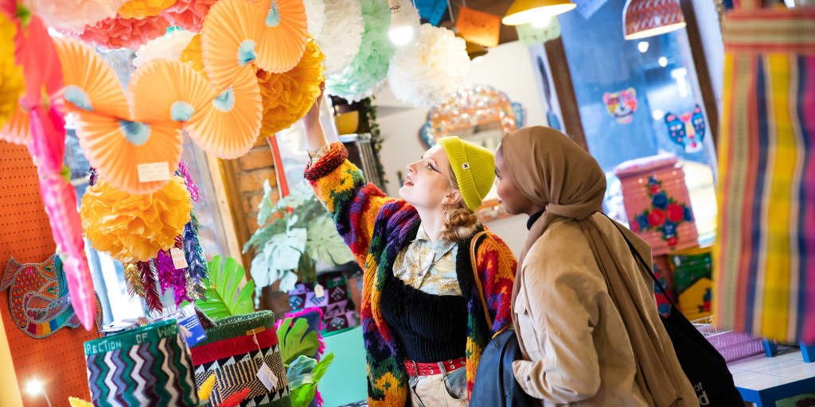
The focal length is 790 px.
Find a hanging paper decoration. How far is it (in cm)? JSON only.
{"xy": [54, 156], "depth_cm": 145.9}
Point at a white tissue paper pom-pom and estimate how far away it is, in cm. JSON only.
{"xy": [429, 67], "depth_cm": 325.8}
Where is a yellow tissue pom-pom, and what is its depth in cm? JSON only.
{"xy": [134, 219], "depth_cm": 176.1}
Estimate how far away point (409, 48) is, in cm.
321.4
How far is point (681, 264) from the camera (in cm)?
437.0
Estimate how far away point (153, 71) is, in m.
1.585
